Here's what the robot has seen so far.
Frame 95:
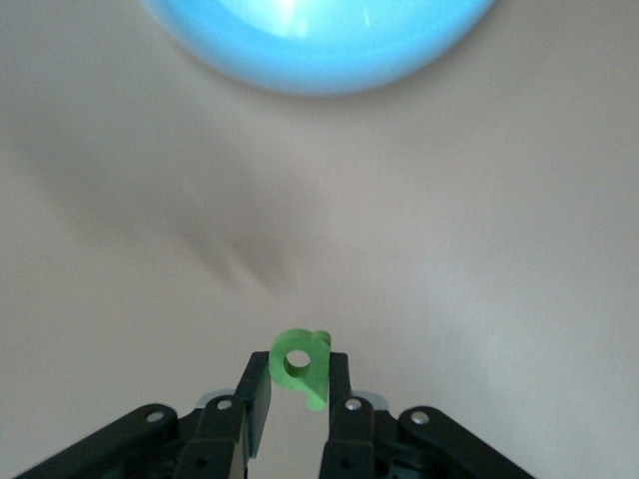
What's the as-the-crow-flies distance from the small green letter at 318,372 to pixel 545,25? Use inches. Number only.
7.9
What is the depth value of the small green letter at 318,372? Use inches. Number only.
5.9
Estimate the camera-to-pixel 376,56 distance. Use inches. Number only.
7.0
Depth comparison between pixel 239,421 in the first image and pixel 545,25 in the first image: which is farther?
pixel 545,25 in the first image
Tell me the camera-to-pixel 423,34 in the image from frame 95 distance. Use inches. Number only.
6.9
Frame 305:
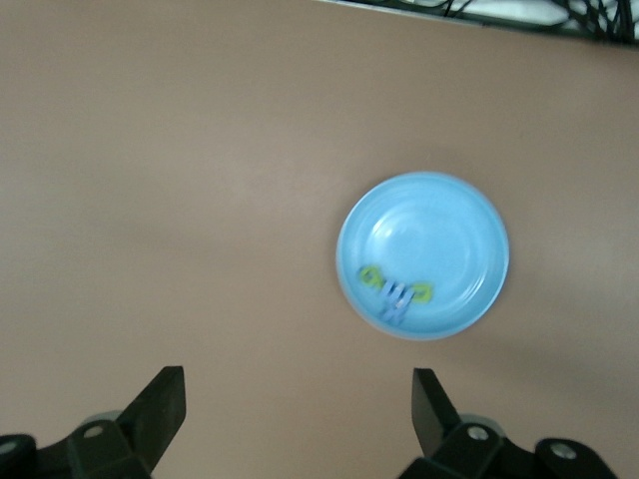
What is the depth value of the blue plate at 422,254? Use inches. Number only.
19.2
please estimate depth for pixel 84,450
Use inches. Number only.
3.8
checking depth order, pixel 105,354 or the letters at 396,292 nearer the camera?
letters at 396,292
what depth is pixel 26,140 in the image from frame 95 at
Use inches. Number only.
7.9
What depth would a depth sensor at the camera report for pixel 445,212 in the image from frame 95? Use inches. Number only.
8.4
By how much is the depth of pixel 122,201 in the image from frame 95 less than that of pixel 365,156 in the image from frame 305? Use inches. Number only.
11.4
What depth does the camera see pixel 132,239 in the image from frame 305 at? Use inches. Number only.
22.5
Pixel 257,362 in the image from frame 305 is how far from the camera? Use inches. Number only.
21.3
